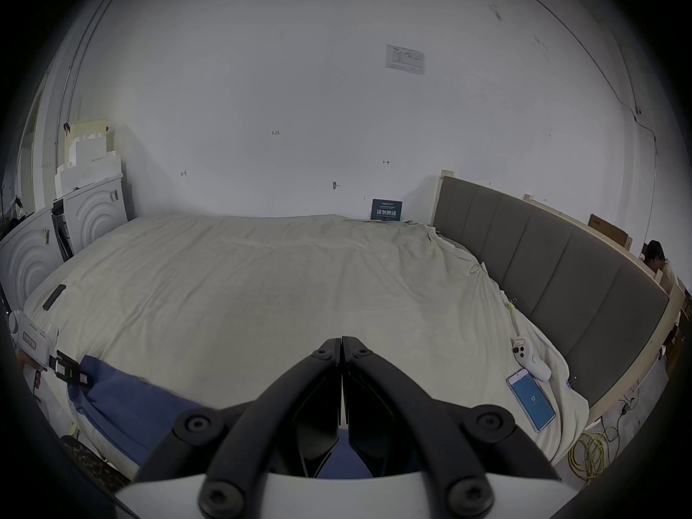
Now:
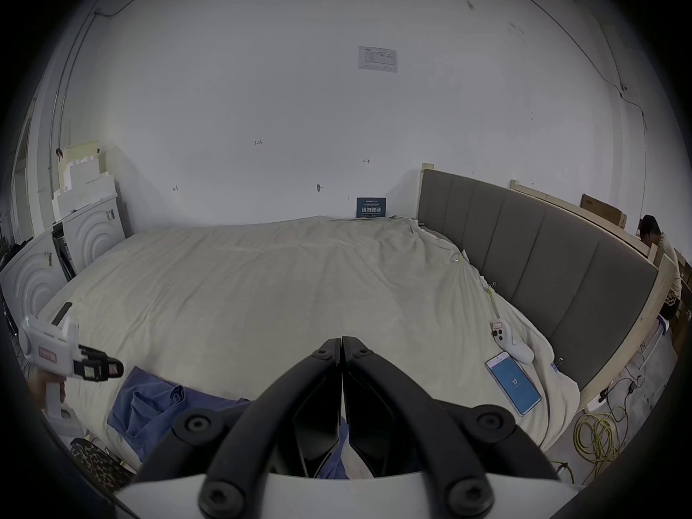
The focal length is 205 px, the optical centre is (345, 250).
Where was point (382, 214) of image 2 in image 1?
[397, 218]
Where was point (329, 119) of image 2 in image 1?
[352, 115]
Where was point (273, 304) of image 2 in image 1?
[287, 307]
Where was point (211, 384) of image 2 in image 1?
[216, 396]
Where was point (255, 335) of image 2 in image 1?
[268, 342]
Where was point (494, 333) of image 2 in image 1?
[515, 350]
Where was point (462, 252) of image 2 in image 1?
[481, 264]
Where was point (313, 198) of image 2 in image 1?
[327, 196]
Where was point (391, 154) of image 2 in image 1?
[411, 157]
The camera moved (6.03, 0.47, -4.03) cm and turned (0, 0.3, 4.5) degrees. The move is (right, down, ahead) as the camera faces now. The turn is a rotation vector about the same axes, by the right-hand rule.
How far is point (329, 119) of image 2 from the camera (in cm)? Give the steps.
Same point in image 1: (352, 115)
Lens distortion: too large to triangulate
Depth by eye ≈ 97.4 cm
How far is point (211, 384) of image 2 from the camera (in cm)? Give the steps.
Same point in image 1: (216, 396)
Lens distortion: too large to triangulate
Depth by eye ≈ 28.4 cm
